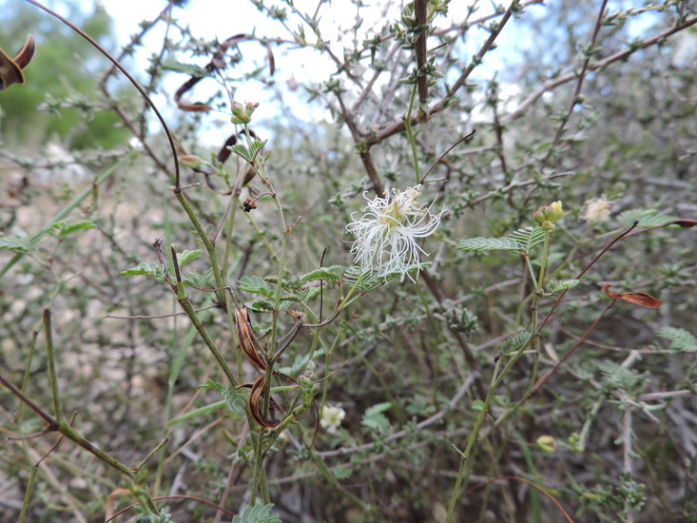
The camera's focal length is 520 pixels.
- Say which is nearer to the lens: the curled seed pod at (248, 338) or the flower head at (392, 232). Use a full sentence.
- Of the two, the curled seed pod at (248, 338) and the flower head at (392, 232), the one nearest the camera is the curled seed pod.
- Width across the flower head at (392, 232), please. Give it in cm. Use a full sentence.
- To grasp the flower head at (392, 232), the gripper must open about 2.6cm.
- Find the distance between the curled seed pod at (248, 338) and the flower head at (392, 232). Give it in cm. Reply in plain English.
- Straight-line distance, the curled seed pod at (248, 338) to the flower head at (392, 232): 5.9cm.
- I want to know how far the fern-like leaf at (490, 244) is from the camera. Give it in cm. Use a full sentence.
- The fern-like leaf at (490, 244) has a depth from the camera of 15.0cm.
